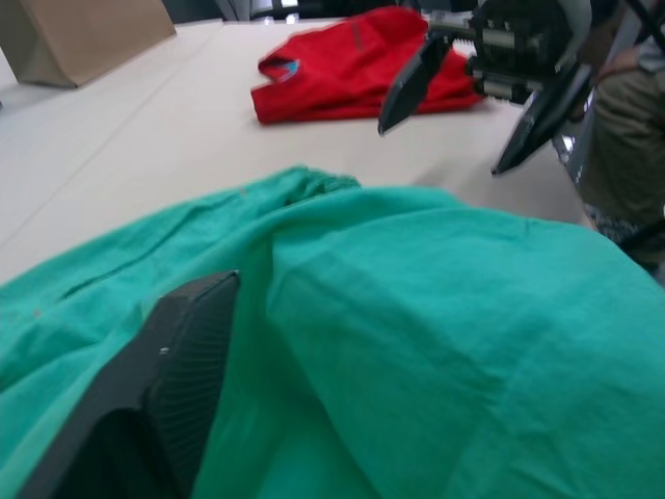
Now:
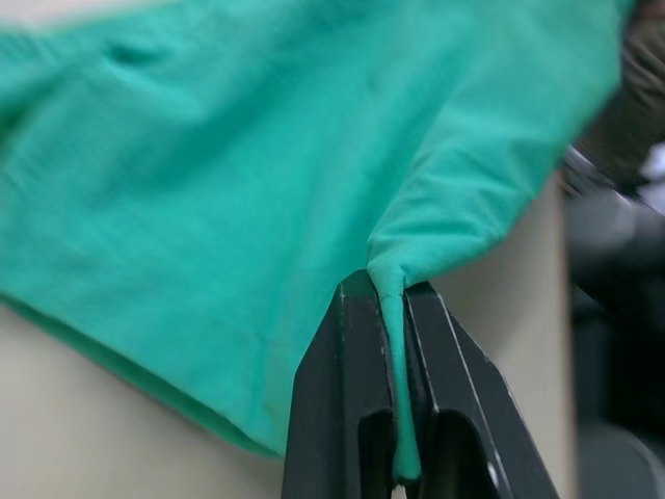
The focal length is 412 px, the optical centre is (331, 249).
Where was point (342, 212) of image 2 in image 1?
out of view
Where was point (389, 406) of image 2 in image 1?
on the gripper
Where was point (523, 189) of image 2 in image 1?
moved
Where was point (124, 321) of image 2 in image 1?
out of view
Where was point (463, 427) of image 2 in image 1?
on the gripper
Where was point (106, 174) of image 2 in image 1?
out of view
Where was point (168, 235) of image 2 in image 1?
out of view
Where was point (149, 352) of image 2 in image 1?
out of view
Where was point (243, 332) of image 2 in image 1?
out of view
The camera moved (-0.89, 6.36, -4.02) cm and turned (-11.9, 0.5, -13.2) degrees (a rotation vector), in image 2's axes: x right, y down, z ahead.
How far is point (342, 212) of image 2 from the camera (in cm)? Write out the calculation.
Match in image 1: out of view, so can't triangulate
Estimated depth: about 12.0 cm
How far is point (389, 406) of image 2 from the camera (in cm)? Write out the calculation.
Match in image 1: it moves with the camera, so can't triangulate
Estimated depth: about 5.7 cm
